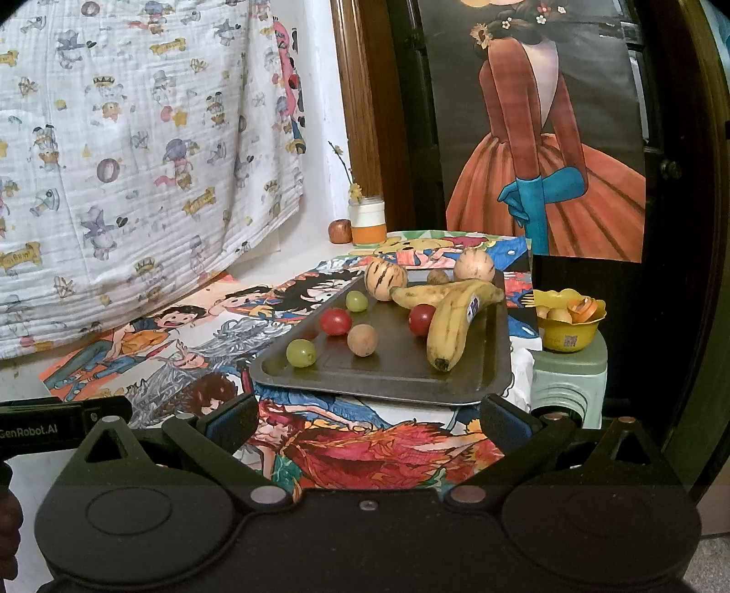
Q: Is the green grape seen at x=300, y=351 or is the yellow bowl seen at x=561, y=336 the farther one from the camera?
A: the yellow bowl
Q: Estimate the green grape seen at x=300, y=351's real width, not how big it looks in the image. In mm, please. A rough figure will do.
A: 26 millimeters
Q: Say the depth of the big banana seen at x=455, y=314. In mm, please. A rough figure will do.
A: 264 millimeters
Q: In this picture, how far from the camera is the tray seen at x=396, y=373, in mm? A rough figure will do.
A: 261 millimeters
